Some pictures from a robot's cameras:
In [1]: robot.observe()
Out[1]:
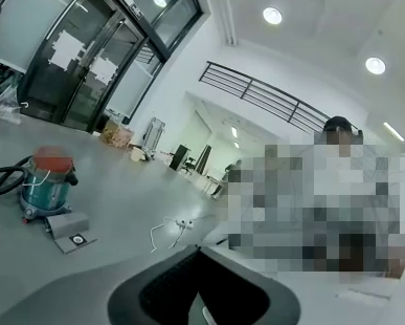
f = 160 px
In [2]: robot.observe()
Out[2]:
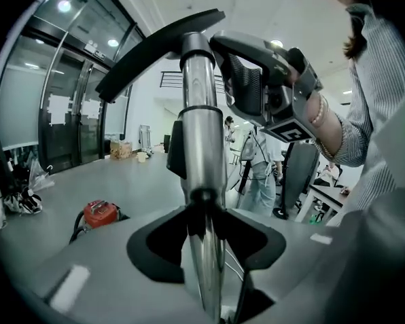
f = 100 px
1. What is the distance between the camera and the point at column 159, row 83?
3.94 m
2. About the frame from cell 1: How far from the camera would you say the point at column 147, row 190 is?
2.35 m
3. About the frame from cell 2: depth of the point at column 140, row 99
3.17 m
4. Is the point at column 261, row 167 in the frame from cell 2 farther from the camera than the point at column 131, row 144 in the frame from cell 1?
no
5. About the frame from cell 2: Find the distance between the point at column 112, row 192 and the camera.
1.27 m
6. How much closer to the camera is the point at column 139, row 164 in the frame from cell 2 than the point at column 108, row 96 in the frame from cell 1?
0.44 m
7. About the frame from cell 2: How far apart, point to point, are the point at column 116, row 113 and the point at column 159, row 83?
2.66 m
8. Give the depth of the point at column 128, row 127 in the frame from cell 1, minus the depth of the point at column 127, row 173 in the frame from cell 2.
1.78 m
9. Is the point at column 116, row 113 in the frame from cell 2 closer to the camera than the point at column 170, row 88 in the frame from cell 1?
yes
